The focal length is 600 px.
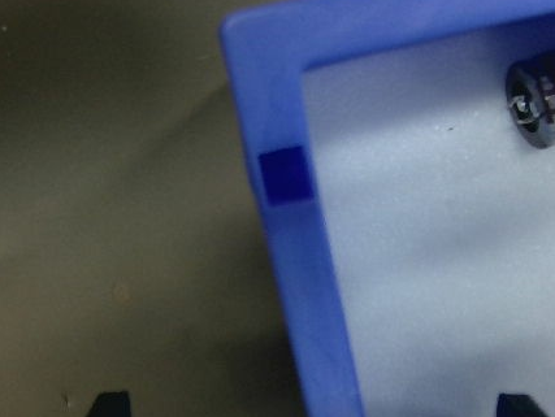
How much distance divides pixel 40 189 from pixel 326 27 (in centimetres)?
17.2

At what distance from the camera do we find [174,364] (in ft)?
0.857

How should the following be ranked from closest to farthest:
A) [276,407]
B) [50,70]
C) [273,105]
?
1. [273,105]
2. [50,70]
3. [276,407]

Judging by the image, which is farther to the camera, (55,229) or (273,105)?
(55,229)

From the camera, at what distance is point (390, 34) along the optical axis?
104mm

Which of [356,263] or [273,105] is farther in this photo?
[356,263]

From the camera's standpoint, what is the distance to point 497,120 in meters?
0.234

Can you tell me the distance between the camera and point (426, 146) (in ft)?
0.771

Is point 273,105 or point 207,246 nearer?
point 273,105

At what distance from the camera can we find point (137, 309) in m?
0.254

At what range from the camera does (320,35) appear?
10.2 centimetres

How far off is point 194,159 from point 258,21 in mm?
143

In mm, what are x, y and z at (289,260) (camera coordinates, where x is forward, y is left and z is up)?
(114, -2, -10)

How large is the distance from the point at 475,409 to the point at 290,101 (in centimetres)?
20.6

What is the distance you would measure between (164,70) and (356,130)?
78 mm

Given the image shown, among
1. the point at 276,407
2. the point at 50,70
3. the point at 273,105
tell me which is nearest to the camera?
the point at 273,105

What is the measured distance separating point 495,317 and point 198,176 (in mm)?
136

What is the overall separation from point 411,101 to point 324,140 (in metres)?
0.036

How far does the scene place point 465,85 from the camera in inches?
9.09

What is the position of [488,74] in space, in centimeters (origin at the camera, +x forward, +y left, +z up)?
(23.0, -7.9, 5.0)

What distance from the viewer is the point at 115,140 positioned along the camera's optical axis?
236 millimetres

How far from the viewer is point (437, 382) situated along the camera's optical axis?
25.7 cm

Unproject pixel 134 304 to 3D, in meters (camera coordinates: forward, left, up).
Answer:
(0.253, 0.061, -0.041)
